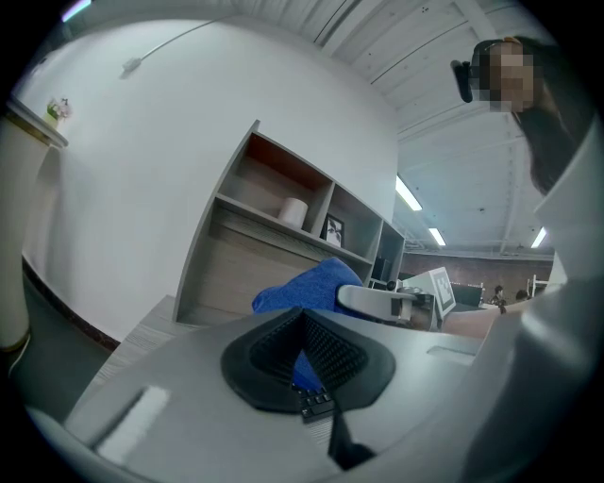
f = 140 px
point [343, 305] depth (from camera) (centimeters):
14.0
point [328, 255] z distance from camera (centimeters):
60.3
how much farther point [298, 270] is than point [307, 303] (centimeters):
43.0
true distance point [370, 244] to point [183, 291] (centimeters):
70.2
